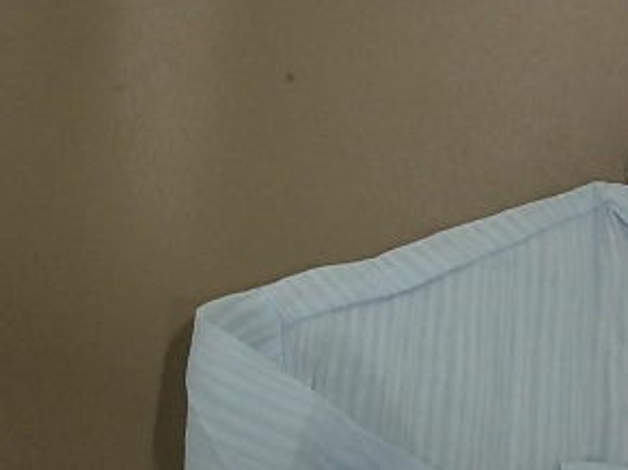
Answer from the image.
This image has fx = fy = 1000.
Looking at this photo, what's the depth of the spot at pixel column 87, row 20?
36.1 cm
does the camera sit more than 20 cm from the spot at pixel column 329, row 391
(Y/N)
Y
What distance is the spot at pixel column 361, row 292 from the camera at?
35.0 cm
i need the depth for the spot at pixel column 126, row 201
34.3 cm
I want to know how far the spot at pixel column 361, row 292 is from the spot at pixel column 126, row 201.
8.6 cm
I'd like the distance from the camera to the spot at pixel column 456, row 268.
36.2 cm
